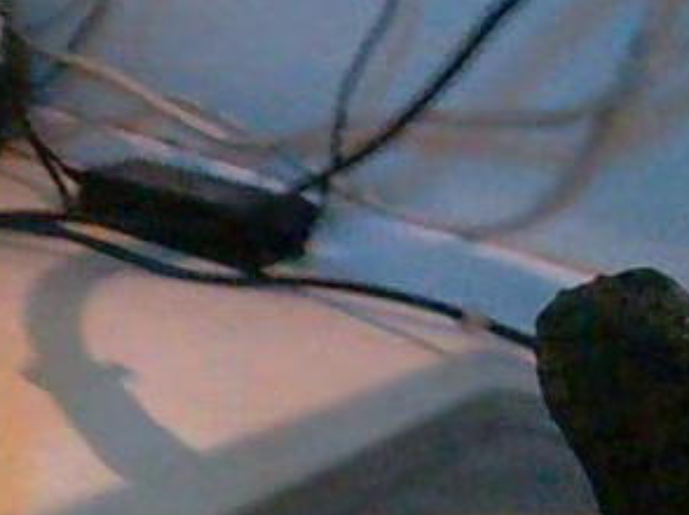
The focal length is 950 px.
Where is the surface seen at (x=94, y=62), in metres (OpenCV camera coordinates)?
(-0.164, -0.128, 0.594)

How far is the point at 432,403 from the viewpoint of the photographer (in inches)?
14.68

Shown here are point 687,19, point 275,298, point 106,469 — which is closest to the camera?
point 106,469

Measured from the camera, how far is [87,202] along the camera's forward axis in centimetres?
51.7

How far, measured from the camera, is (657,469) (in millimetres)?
88

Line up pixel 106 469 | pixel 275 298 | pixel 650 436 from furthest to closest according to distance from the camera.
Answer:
pixel 275 298, pixel 106 469, pixel 650 436

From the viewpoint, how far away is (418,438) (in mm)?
345

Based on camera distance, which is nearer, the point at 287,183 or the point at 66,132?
the point at 287,183

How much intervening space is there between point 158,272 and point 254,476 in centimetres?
18.2

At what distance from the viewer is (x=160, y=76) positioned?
56.3 cm

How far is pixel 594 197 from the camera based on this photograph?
0.422 metres

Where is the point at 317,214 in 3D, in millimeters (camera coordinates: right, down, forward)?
(-16, -23, 491)

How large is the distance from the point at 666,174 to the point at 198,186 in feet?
0.767

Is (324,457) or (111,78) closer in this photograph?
(324,457)

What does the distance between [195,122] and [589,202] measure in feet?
0.754

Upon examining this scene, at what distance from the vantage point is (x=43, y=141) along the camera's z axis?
61.2 cm

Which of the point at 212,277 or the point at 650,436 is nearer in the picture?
the point at 650,436

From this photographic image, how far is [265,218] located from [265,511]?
0.214 meters

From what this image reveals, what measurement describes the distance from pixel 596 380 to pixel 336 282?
363 millimetres

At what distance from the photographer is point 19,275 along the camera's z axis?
0.432 meters

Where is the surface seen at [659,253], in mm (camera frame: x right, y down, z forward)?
(126, -2, 411)

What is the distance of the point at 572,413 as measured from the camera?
10.1 centimetres

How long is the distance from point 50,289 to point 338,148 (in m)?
0.157
